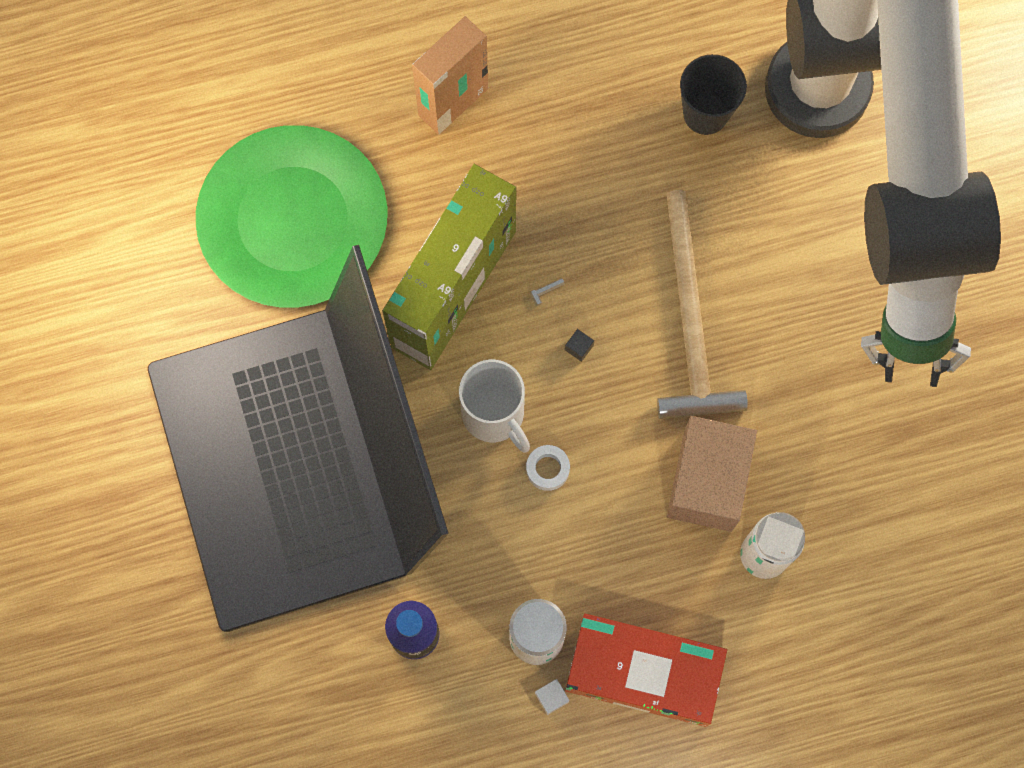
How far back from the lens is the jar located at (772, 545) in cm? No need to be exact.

217 centimeters.

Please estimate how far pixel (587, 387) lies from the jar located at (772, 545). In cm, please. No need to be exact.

34 centimeters.

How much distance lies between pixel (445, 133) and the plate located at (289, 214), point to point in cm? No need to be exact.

23 centimeters.

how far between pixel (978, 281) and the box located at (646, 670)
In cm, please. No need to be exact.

67 centimeters.

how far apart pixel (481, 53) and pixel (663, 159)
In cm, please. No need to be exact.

28 centimeters.

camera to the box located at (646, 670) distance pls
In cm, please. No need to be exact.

221 centimeters.

